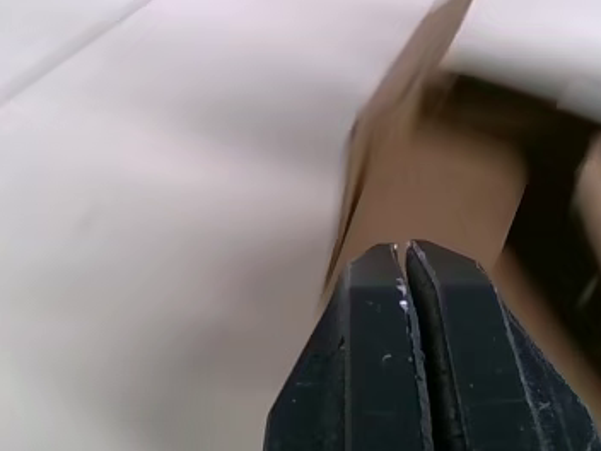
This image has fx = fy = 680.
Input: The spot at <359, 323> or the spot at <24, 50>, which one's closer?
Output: The spot at <359, 323>.
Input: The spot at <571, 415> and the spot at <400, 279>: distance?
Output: 2.3 cm.
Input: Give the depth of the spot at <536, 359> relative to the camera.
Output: 6.5 cm.
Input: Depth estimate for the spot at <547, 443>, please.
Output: 5.9 cm.
